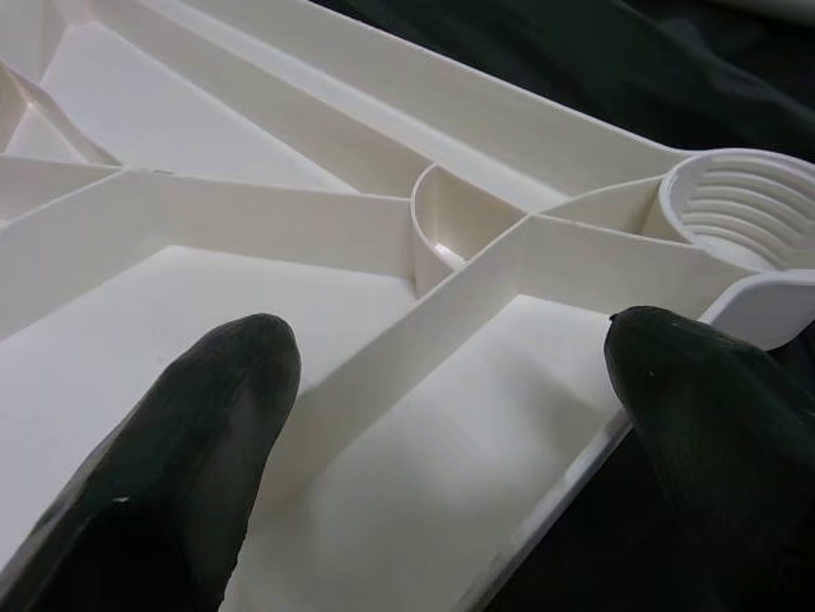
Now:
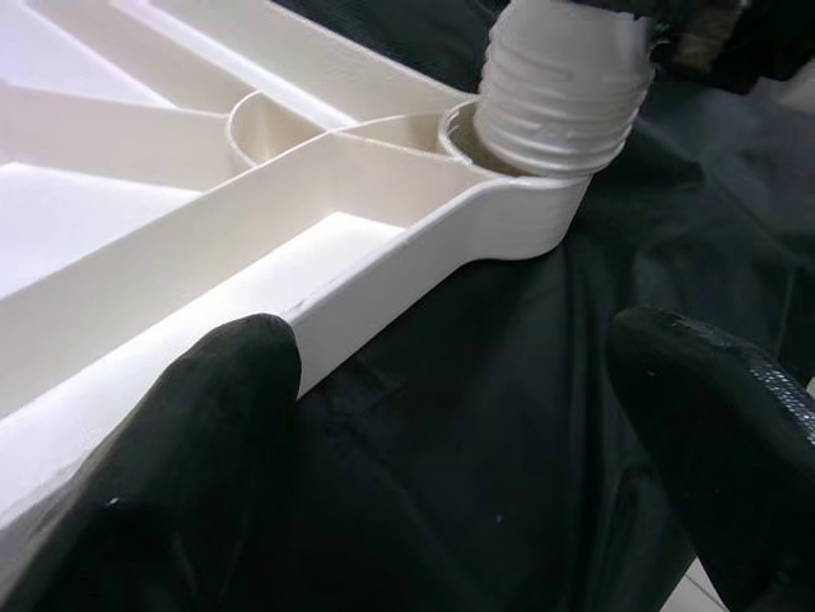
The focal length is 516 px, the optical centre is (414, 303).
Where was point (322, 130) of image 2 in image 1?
[520, 213]
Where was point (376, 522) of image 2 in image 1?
out of view
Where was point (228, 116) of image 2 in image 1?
[410, 200]
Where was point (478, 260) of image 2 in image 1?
hidden
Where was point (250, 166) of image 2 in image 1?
[445, 263]
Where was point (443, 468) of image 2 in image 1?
out of view
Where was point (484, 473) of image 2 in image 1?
out of view
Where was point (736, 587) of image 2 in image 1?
on the gripper
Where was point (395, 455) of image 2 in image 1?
out of view
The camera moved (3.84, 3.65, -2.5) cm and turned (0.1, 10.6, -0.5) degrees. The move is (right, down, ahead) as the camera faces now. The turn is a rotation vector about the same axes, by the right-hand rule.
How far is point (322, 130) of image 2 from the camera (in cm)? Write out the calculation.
Same point in image 1: (520, 213)
Lens distortion: small
With the camera's turn undone = (520, 213) rotated by (-0.1, -10.6, 0.5) degrees = (424, 216)
Parallax in x = 424 - 322 = 102 px
Pixels from centre = 424 - 414 = 10 px
Depth = (focal length × move right - pixels from centre × move ahead) / parallax = (516 × 3.84 - 10 × (-2.5)) / 102 = (1981.44 - (-25)) / 102 = 2006.44 / 102 = 19.7 cm
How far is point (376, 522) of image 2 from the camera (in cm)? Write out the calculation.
Same point in image 1: out of view, so can't triangulate
Estimated depth ≈ 14.8 cm
